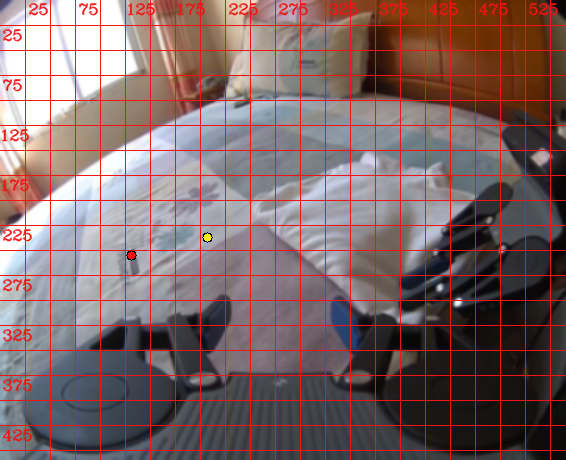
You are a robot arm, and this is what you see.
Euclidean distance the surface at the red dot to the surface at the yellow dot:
14.7 cm
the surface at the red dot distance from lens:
39.7 cm
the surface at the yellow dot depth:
38.6 cm
